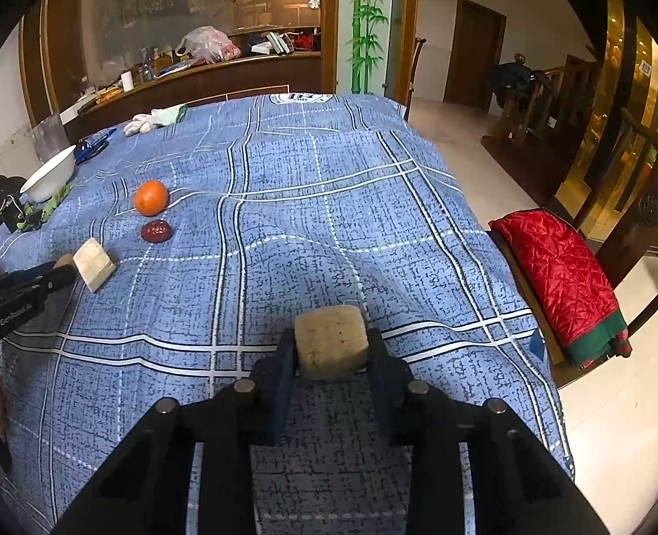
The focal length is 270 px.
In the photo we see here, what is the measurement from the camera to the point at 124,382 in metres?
0.110

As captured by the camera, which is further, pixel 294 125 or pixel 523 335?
pixel 294 125

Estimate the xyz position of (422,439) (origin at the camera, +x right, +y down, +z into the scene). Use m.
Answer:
(0.023, 0.043, 0.053)

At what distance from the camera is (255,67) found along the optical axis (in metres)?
0.630

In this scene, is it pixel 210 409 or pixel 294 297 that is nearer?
pixel 210 409

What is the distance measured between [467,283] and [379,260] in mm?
59

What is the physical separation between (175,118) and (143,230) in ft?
1.206

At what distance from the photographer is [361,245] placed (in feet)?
0.588

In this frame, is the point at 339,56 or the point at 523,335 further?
the point at 339,56

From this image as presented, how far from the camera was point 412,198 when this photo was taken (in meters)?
0.197

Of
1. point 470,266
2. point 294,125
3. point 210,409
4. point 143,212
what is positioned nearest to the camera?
point 210,409

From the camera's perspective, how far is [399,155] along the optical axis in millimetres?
230

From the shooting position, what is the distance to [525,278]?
49.6cm

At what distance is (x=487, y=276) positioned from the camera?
0.149 meters

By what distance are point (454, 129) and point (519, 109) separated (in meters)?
0.873

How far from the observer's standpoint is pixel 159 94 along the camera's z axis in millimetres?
609

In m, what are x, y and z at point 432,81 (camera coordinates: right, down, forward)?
(1.596, -2.880, 3.146)

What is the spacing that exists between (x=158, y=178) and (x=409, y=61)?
83.3 cm

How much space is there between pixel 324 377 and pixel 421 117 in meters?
3.409

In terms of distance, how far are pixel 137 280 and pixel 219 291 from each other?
72 millimetres

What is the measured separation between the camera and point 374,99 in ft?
1.464

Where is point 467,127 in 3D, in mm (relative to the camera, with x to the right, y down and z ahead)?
(1774, -1804, 2722)

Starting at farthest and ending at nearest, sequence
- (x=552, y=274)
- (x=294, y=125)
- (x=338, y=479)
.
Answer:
(x=552, y=274) > (x=294, y=125) > (x=338, y=479)
